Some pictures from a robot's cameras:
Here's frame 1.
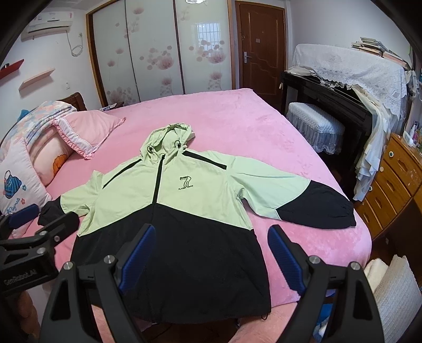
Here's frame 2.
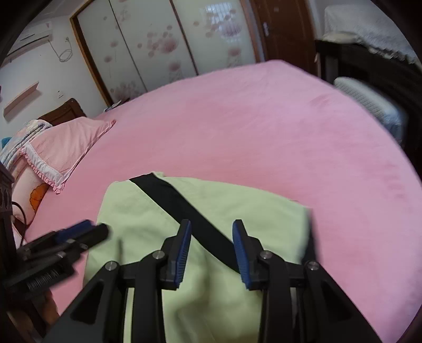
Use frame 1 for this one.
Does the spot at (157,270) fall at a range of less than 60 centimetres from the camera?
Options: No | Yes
Yes
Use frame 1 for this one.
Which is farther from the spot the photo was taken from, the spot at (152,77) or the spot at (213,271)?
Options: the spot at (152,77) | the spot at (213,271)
the spot at (152,77)
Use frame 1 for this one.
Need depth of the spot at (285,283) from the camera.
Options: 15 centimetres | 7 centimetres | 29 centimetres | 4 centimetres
29 centimetres
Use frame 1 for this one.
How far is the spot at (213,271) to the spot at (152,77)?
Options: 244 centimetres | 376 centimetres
244 centimetres
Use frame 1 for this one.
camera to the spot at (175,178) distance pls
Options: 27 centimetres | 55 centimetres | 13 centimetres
55 centimetres
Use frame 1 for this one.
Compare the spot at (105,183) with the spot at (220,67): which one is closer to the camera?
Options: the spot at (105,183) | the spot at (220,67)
the spot at (105,183)
